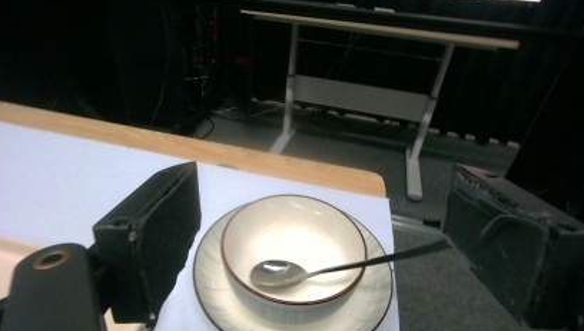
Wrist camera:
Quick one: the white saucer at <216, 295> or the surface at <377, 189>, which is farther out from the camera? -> The surface at <377, 189>.
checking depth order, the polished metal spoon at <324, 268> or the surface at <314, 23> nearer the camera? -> The polished metal spoon at <324, 268>.
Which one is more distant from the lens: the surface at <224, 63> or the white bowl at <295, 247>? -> The surface at <224, 63>.
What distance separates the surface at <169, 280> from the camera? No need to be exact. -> Approximately 8 centimeters.
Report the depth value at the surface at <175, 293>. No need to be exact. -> Approximately 28 centimeters.
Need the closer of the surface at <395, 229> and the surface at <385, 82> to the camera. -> The surface at <395, 229>.
